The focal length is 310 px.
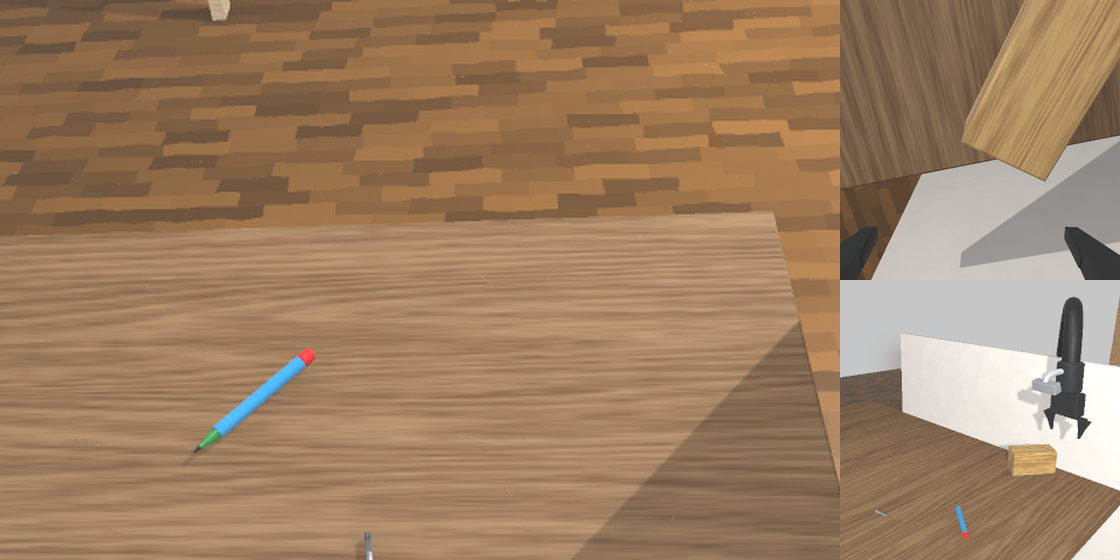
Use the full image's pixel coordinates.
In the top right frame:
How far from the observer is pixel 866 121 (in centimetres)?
22.4

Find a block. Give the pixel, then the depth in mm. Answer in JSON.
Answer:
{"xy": [1049, 78], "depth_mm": 155}

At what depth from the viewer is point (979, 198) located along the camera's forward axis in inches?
20.94

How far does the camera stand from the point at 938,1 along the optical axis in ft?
0.657

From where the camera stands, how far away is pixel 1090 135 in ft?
0.741

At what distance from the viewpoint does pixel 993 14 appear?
0.664 ft

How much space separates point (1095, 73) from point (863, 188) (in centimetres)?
113.6

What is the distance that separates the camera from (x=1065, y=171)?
1.842ft

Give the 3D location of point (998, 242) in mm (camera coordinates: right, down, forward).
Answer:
(23, 135, 402)

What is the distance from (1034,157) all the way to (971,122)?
0.039 meters

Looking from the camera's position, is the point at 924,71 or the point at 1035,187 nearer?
the point at 924,71

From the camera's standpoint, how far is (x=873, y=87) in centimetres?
21.7

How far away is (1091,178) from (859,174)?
0.395 meters

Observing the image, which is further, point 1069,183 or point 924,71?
point 1069,183

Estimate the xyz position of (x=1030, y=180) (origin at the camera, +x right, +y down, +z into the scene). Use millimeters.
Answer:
(92, 73, 557)

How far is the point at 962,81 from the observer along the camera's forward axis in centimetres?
21.5

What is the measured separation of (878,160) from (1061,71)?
0.152m
